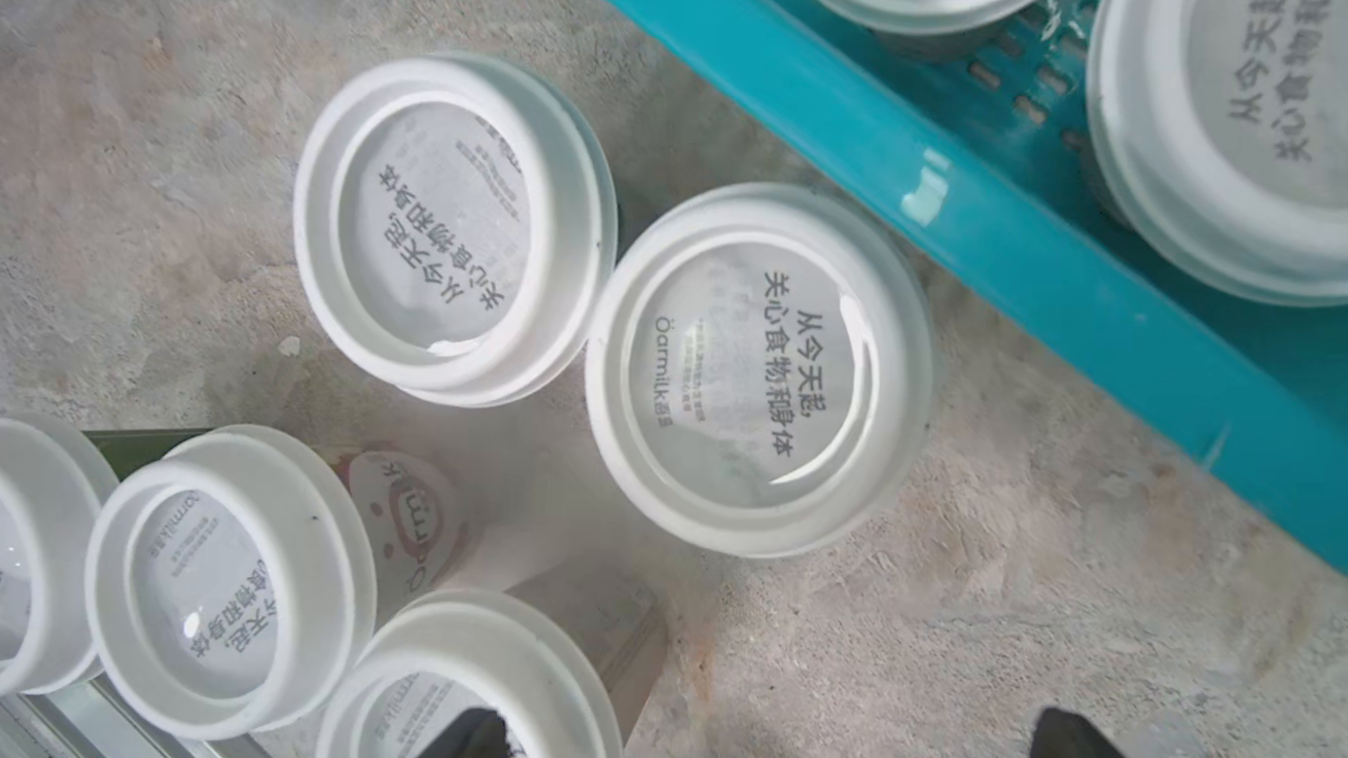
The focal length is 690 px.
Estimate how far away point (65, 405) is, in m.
0.277
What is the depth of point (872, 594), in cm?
20.9
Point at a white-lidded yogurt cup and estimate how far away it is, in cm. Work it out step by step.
Position in the image: (759, 363)
Edge pixels: (587, 370), (935, 370)
Size in the image = 935 − 587 = 348 px
Actual size ≈ 6.9 cm
Depth = focal length × actual size / size in the image = 690 × 6.9 / 348 = 13.7 cm
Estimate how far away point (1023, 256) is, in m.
0.094
